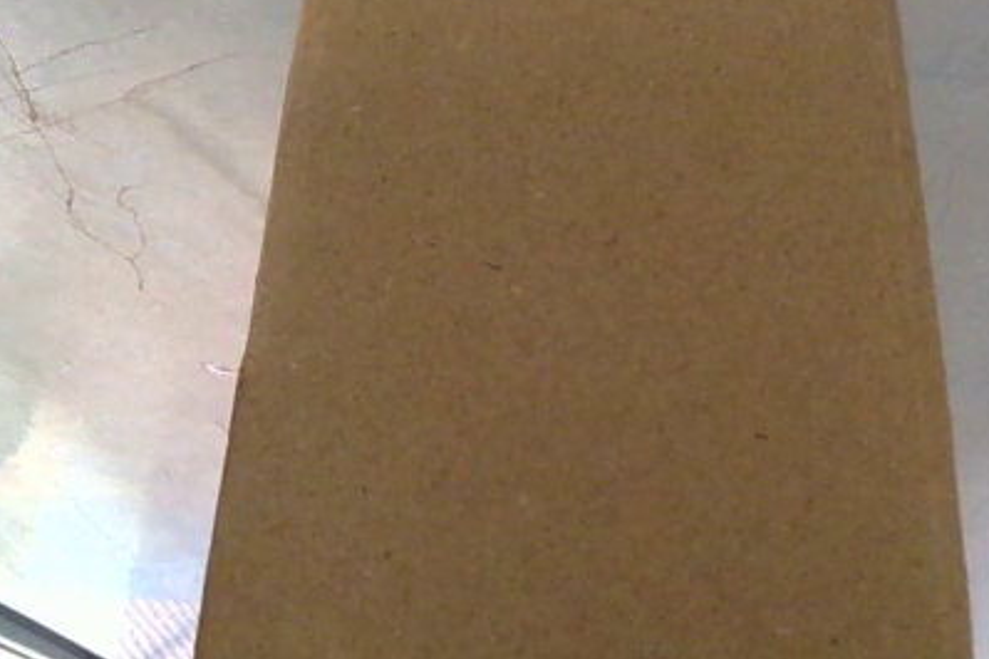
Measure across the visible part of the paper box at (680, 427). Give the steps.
Actual size ≈ 5.1 cm
Edges: (231, 427), (950, 427)
Size in pixels = 950 - 231 = 719 px
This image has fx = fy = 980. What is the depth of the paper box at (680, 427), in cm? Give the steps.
Distance from the camera = focal length * actual size / size in pixels = 980 * 5.1 / 719 = 7.0 cm
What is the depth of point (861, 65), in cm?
8.0
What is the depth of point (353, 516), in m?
0.07
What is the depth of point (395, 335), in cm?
7.1
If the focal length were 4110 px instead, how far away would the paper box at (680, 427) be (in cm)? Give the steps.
Distance from the camera = focal length * actual size / size in pixels = 4110 * 5.1 / 719 = 29.2 cm
